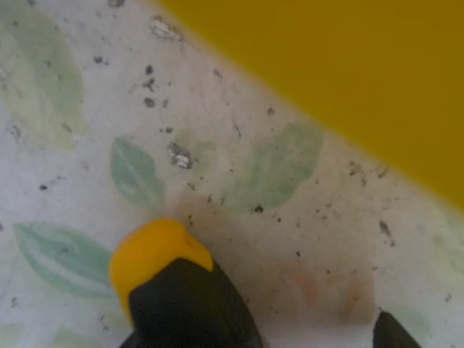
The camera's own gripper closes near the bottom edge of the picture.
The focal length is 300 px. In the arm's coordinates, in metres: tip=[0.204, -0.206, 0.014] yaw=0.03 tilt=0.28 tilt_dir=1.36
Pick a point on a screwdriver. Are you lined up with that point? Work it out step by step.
Screwdriver: pixel (196, 320)
Going straight down, the gripper lands at: (268, 318)
Offset right in the picture: about -0.019 m
Offset up in the picture: about 0.018 m
Picture right, in the arm's axes = (cos(yaw), sin(yaw)) = (cos(0.03), sin(0.03)) = (1.000, 0.030)
Picture up, in the arm's axes = (-sin(yaw), cos(yaw)) = (-0.030, 1.000)
Move = offset right * picture right + offset up * picture up = -0.019 * (1.000, 0.030) + 0.018 * (-0.030, 1.000) = (-0.020, 0.017) m
Target = tip + move = (0.204, -0.206) + (-0.020, 0.017) = (0.184, -0.189) m
Length of the move = sqrt((-0.020)^2 + 0.017^2) = 0.026 m
Lined up (within 0.02 m)? 0.026 >= 0.02, so no
